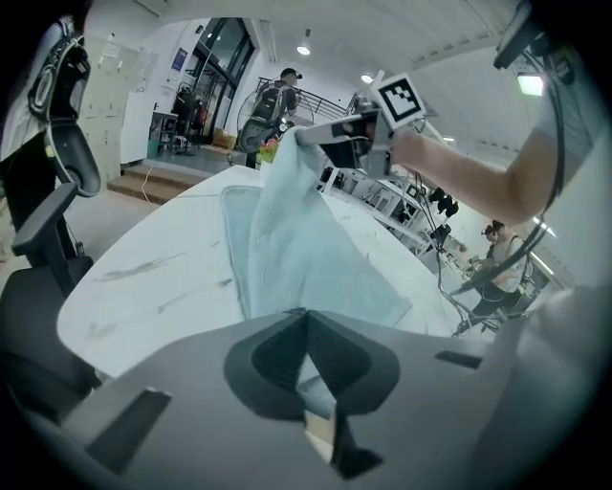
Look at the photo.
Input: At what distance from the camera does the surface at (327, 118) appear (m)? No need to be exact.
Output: 5.34
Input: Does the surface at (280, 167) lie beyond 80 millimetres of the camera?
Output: Yep.
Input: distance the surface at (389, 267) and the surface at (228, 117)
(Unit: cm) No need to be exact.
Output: 693
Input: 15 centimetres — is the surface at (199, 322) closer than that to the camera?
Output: Yep.
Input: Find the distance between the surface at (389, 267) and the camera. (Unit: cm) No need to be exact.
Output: 29
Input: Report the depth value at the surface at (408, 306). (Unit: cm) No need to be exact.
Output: 19
